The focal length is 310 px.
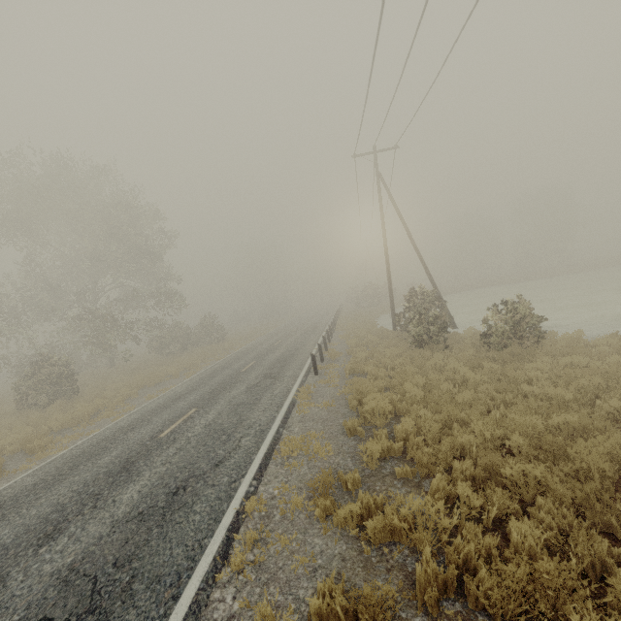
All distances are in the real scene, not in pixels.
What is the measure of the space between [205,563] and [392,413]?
558 centimetres

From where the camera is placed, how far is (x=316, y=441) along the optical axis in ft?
26.2

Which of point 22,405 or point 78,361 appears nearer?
point 22,405

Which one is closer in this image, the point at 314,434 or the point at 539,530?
the point at 539,530

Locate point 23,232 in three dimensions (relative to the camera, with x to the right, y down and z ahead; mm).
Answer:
(-21412, -5833, 23188)

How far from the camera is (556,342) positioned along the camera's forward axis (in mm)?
11547

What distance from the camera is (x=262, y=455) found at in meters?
7.45

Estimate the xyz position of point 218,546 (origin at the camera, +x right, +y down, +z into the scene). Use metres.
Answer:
(-1.43, 3.69, 4.85)

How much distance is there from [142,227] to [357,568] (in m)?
32.3

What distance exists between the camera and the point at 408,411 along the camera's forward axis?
8703mm

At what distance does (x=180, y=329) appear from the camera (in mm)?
31391

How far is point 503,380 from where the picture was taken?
9.23 meters

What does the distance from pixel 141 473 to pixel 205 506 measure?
2.65 meters

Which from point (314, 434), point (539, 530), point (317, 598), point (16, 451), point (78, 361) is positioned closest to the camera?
point (317, 598)

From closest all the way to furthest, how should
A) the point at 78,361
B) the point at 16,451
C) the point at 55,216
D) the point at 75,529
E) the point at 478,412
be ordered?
the point at 75,529
the point at 478,412
the point at 16,451
the point at 55,216
the point at 78,361

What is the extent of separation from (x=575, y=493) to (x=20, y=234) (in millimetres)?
32631

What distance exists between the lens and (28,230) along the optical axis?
23.3 meters

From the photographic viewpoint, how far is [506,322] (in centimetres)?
1262

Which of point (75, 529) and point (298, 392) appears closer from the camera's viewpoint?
point (75, 529)

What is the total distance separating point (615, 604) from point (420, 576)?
75.6 inches

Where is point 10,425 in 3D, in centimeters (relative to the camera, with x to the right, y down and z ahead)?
(-1406, 538, 1454)

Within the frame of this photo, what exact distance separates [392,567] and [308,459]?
10.7 feet
